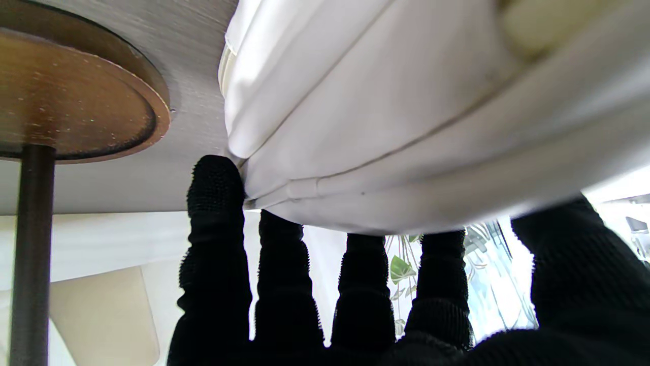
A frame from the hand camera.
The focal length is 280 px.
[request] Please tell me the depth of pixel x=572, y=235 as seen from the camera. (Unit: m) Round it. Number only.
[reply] 0.06
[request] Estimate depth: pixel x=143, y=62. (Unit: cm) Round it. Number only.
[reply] 12
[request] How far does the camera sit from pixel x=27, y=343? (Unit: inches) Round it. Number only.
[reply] 5
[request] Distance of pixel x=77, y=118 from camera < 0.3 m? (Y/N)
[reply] Y.
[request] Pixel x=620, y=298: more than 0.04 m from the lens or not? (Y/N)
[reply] Y.
